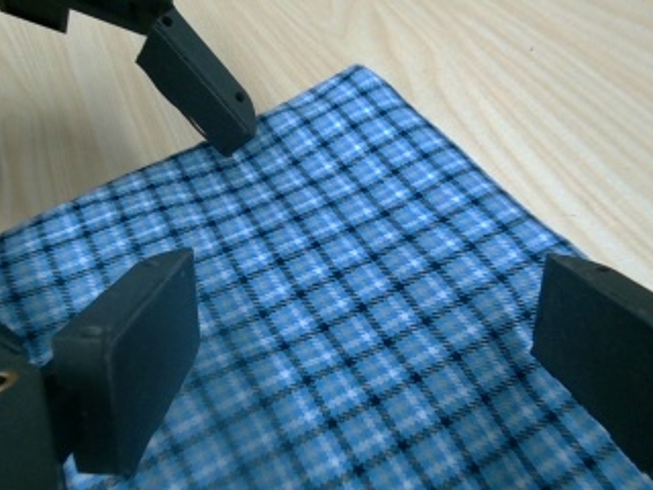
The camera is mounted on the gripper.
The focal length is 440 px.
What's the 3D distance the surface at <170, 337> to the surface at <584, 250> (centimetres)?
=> 14.4 cm
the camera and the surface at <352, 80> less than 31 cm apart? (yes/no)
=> yes
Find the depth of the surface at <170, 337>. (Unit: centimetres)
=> 7.4 cm
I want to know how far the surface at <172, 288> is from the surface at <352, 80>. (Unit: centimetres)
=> 10.5 cm
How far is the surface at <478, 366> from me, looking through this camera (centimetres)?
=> 10.4 cm
